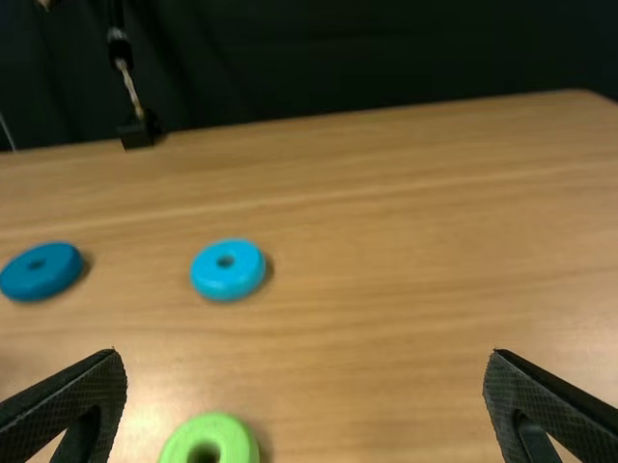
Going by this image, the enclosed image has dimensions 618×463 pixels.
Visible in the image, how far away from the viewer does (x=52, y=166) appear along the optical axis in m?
0.549

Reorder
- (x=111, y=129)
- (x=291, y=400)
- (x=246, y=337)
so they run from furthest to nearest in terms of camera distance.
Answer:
(x=111, y=129), (x=246, y=337), (x=291, y=400)

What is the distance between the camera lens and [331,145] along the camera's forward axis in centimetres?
51.2

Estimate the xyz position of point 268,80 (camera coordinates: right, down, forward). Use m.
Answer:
(-0.060, -0.270, 0.660)

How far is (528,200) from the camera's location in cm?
37.2

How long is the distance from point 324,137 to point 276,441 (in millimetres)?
412

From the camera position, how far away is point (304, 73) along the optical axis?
65.3 cm

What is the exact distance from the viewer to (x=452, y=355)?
24.7cm

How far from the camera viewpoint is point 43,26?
1.910ft

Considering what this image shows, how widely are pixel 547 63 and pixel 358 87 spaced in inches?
12.80

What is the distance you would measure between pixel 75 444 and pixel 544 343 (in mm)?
270

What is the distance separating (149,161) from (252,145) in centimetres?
14.8

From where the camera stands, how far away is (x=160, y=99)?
678mm

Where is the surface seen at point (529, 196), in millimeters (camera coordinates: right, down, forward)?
(230, -38, 376)

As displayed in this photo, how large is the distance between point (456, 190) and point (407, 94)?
0.343 m

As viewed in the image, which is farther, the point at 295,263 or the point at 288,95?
the point at 288,95

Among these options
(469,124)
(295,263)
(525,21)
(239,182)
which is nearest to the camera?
(295,263)

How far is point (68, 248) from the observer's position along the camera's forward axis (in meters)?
0.351

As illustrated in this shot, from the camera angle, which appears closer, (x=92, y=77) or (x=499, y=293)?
(x=499, y=293)

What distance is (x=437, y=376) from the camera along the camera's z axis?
23.7 cm

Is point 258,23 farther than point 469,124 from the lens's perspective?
Yes

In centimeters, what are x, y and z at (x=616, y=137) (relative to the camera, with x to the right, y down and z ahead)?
(38.5, -11.8, 45.5)

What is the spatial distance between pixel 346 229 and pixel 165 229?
189mm
